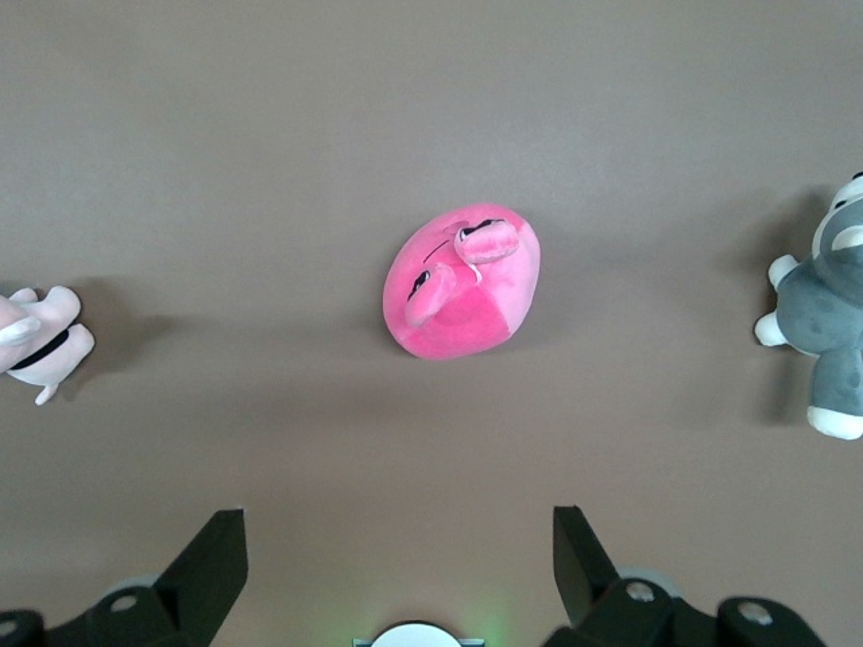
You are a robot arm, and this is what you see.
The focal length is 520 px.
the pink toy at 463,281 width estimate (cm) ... 16.2
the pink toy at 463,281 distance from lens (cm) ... 49.3
